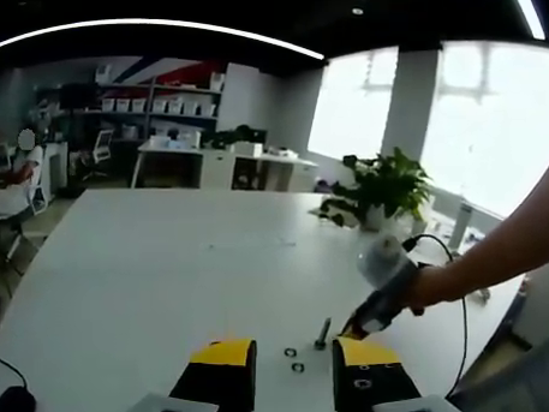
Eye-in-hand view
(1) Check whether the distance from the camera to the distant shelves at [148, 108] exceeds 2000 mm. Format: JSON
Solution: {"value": true}
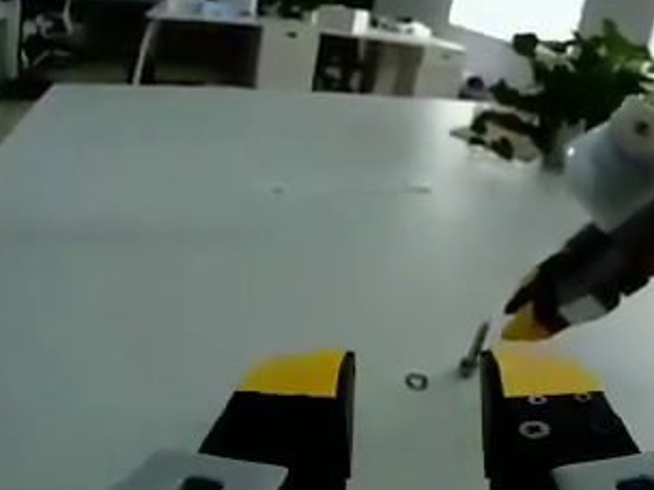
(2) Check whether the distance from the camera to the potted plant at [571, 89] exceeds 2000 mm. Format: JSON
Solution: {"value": false}
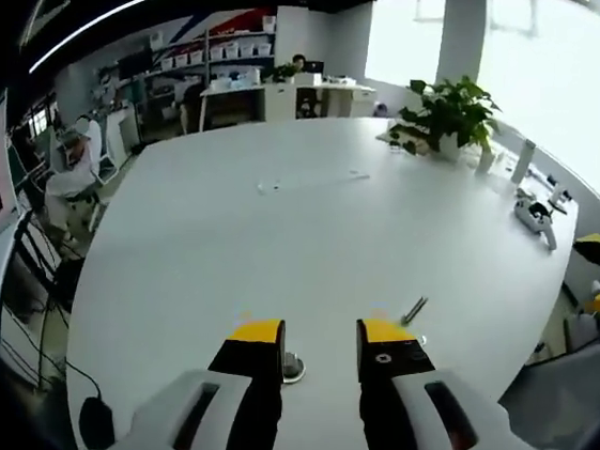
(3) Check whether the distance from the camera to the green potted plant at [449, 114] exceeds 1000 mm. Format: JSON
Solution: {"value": false}
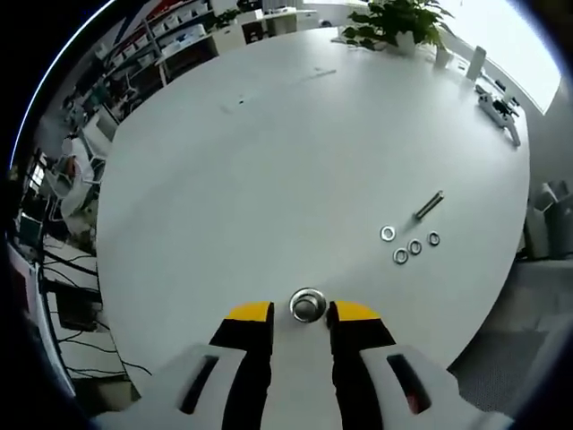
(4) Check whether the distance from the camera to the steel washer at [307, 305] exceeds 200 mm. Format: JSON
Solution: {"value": false}
